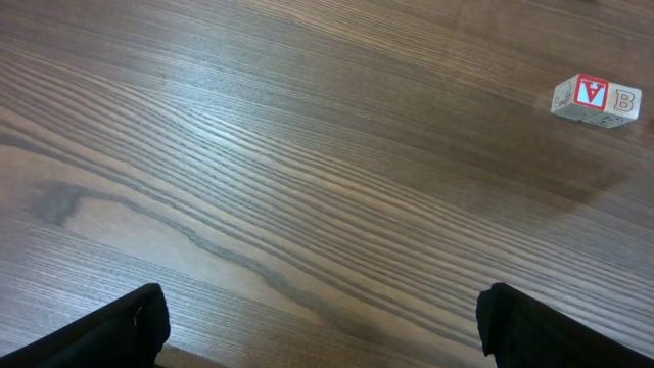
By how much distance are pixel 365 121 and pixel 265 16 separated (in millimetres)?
151

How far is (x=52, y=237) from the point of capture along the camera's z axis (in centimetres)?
31.7

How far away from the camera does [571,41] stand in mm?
339

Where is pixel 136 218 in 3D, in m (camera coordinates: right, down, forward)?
(-0.186, 0.032, 0.319)

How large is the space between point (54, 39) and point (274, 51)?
0.747 feet

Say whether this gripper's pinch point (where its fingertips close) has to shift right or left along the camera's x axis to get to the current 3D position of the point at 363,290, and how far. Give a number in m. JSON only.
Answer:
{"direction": "right", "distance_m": 0.034}

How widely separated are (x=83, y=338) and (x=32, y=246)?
1.135ft

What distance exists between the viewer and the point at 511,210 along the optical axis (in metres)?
0.320

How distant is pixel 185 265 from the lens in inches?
12.37

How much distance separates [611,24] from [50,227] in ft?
1.972

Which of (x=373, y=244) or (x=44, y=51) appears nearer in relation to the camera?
(x=373, y=244)

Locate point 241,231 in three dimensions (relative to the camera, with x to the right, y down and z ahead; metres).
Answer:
(-0.083, 0.045, 0.318)

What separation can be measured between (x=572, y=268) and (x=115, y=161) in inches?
17.94

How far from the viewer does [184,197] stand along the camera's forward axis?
32.1 cm

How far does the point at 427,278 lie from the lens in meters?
0.313

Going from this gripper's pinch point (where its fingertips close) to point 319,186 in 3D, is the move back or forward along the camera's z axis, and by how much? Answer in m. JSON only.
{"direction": "forward", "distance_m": 0.227}

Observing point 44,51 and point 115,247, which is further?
point 44,51

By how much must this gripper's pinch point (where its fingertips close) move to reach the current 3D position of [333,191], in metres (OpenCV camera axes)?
(0.006, -0.027, 0.227)

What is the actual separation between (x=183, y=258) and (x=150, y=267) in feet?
0.106

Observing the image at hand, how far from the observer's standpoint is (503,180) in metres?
0.323

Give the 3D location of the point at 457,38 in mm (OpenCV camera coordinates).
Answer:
(132, -151, 339)

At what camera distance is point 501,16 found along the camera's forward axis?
13.46 inches

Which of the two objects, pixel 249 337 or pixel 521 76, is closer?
pixel 249 337

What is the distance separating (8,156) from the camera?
0.325m

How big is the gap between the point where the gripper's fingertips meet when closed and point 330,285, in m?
0.226
